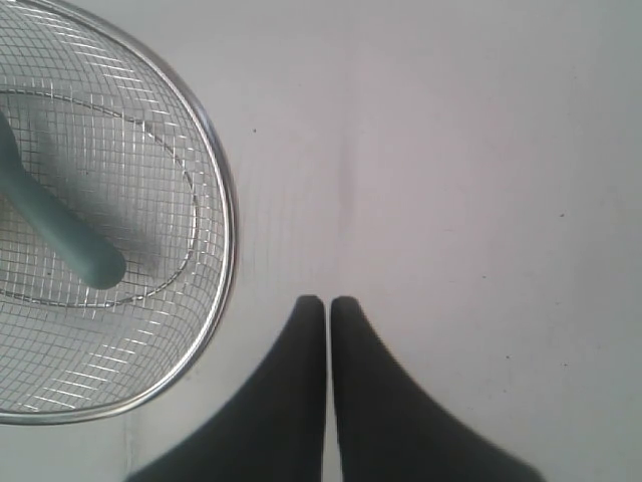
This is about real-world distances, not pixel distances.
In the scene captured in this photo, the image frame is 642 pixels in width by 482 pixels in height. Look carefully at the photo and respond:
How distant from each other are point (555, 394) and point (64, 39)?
31.1 centimetres

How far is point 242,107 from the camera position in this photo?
0.27 m

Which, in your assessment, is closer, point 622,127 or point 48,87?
point 622,127

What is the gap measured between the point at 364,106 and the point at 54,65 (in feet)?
0.59

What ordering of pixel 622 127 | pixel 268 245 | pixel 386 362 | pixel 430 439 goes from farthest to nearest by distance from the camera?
pixel 268 245
pixel 622 127
pixel 386 362
pixel 430 439

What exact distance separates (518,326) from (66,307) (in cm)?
25.8

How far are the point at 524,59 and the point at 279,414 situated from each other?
0.22 meters

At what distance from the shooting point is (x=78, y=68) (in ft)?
0.93

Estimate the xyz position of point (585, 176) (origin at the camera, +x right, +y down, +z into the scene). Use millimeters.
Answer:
(125, -20, 235)

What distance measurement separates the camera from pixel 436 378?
0.26 m

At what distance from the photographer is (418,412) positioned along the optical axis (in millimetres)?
71

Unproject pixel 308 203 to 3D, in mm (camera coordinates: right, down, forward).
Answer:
(-6, -8, 266)

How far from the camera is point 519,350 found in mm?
248

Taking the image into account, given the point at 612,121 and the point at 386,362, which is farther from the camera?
the point at 612,121

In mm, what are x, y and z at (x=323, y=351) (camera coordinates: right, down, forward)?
(1, 28, 103)

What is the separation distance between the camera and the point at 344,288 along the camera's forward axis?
0.27 m

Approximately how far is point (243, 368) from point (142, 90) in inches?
6.52

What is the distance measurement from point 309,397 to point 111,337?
257 millimetres

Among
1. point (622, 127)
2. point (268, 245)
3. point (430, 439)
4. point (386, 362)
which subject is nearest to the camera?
point (430, 439)

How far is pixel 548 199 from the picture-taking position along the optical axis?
239mm

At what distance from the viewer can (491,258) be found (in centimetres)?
24.8

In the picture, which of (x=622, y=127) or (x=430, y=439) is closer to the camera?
(x=430, y=439)

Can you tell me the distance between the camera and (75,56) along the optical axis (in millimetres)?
278
